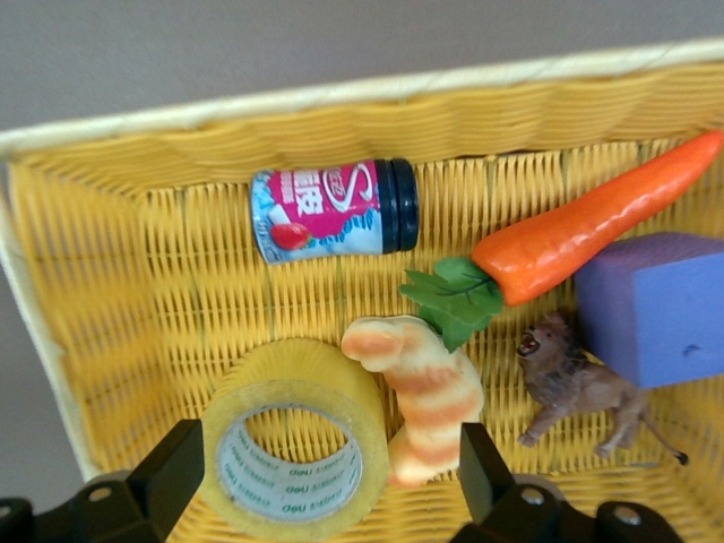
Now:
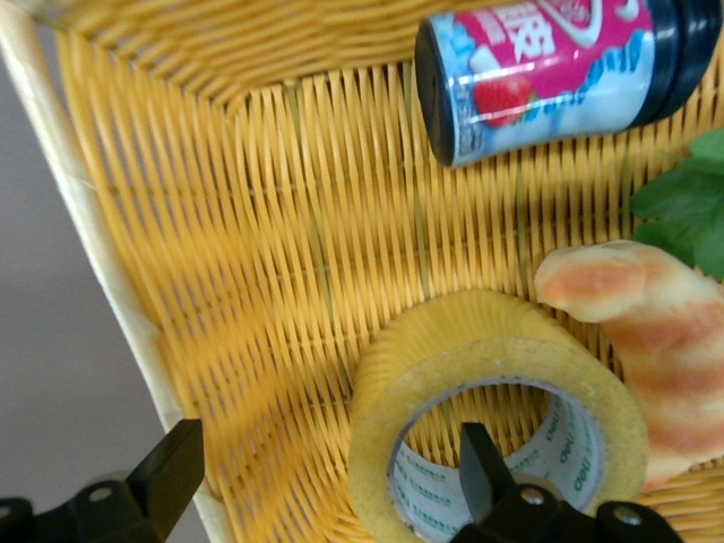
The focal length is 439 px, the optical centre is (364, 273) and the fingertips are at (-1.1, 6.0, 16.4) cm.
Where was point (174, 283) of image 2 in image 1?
[82, 318]
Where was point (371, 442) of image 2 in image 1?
[205, 438]
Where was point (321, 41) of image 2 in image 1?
[197, 170]
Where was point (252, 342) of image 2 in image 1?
[143, 358]
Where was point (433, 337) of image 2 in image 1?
[257, 371]
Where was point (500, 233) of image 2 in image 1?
[325, 301]
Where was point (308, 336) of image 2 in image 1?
[186, 357]
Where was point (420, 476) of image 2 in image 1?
[256, 465]
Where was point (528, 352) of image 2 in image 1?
[307, 390]
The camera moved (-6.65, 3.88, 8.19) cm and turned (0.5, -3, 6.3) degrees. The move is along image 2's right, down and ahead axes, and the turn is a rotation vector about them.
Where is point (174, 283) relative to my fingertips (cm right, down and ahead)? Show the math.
Match in image 1: (82, 318)
Lens distortion: small
With the camera's turn undone = (82, 318) rotated by (-0.5, 3, -6.3) degrees = (120, 349)
Shift in y = 349 - 283 = 66 px
Pixels from centre = 349 - 273 = 76 px
Depth = (focal length * move down - pixels from centre * move ahead) / shift = (439 * 3.88 - 76 * 8.19) / 66 = (1703.32 - 622.44) / 66 = 1080.88 / 66 = 16.4 cm
Right of the camera = (x - centre x) * depth / focal length = (174 - 364) * 16.4 / 439 = -7.1 cm
Down from the camera = (y - centre y) * depth / focal length = (283 - 273) * 16.4 / 439 = 0.4 cm
From the fingertips = (right, down, depth) - fingertips = (-7.1, 0.4, 16.4) - (-1.1, 6.0, 16.4) = (-6.0, -5.6, 0.0) cm
Between the fingers? no
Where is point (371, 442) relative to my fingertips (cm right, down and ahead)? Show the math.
Match in image 1: (205, 438)
Lens distortion: small
With the camera's turn undone = (205, 438) rotated by (-0.5, 3, -6.3) degrees = (249, 455)
Shift in x = 249 - 371 = -122 px
Pixels from centre = 249 - 364 = -115 px
Depth = (focal length * move right - pixels from centre * move ahead) / shift = (439 * (-6.65) - (-115) * 8.19) / (-122) = (-2919.35 - (-941.85)) / (-122) = -1977.5 / (-122) = 16.2 cm
Right of the camera = (x - centre x) * depth / focal length = (371 - 364) * 16.2 / 439 = 0.3 cm
Down from the camera = (y - centre y) * depth / focal length = (442 - 273) * 16.2 / 439 = 6.2 cm
From the fingertips = (right, down, depth) - fingertips = (0.3, 6.2, 16.2) - (-1.1, 6.0, 16.4) = (1.4, 0.2, -0.2) cm
Between the fingers? yes
